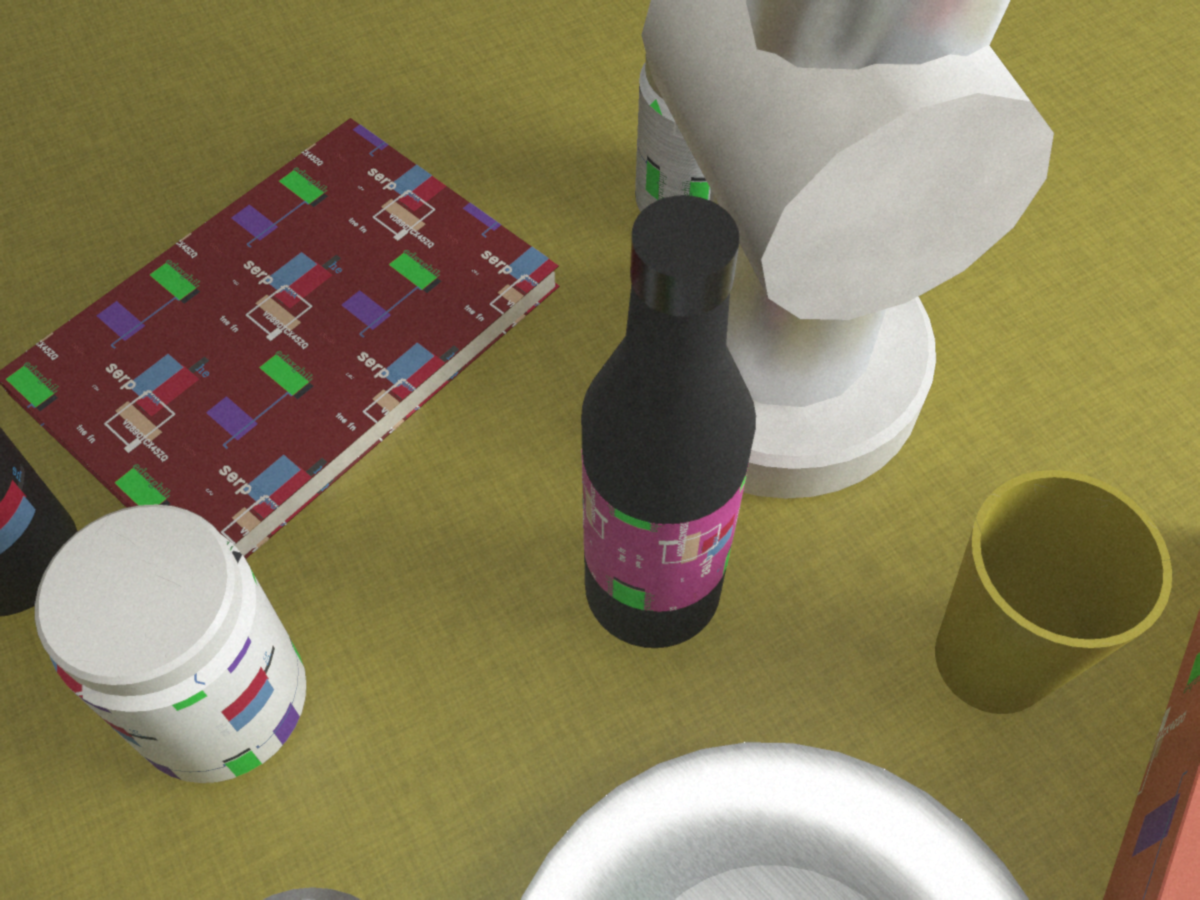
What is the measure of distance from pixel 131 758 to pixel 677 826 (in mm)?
223

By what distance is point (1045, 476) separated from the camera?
0.450m

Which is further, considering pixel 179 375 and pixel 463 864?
pixel 179 375

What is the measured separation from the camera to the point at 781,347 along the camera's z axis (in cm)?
50.6

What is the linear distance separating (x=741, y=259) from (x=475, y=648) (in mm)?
198

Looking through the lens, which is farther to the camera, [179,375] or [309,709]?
[179,375]

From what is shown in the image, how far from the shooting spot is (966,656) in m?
0.476

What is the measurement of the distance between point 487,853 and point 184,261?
1.071 ft

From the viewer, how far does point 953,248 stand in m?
0.442

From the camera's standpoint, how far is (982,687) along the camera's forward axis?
48.5cm

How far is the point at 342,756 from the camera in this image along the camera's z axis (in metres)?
0.497

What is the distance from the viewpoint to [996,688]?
1.569 feet

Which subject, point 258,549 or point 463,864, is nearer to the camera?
point 463,864

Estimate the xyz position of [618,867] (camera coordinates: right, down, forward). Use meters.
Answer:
(0.007, 0.159, 0.464)

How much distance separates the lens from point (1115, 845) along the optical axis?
48.0cm

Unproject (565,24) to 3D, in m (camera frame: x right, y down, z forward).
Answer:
(-0.020, -0.251, 0.722)

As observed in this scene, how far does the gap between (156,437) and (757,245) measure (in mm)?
300
